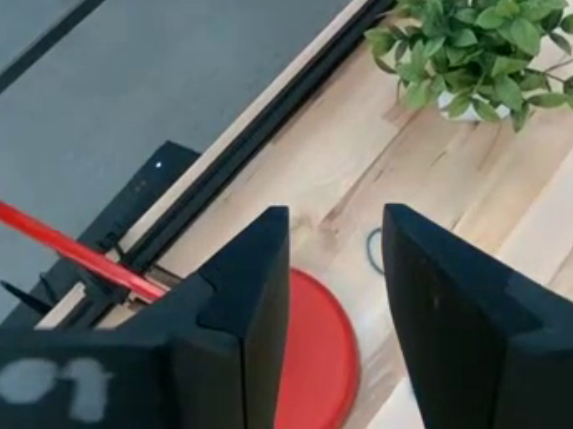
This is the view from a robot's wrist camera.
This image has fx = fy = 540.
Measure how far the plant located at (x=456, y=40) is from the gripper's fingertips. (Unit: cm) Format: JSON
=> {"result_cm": 33.0}
